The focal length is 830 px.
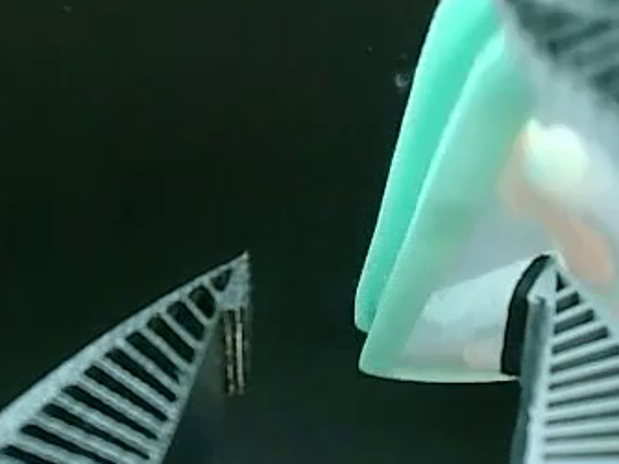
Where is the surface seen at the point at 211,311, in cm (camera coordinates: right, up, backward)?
(-1.5, -1.2, -12.7)

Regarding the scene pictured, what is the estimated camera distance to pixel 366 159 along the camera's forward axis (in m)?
0.350

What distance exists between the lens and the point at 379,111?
354mm

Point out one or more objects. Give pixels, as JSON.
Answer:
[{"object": "clear pouch", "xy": [466, 180]}]

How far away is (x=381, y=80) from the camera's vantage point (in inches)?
14.11

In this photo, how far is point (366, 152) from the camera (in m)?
0.351

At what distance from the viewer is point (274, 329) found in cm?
34.9

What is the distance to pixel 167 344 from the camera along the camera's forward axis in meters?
0.116

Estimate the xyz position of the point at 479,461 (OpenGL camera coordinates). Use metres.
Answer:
(0.061, -0.082, -0.305)

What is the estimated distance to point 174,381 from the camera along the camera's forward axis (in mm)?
109

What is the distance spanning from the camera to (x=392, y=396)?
0.322 m

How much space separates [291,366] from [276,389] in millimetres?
11
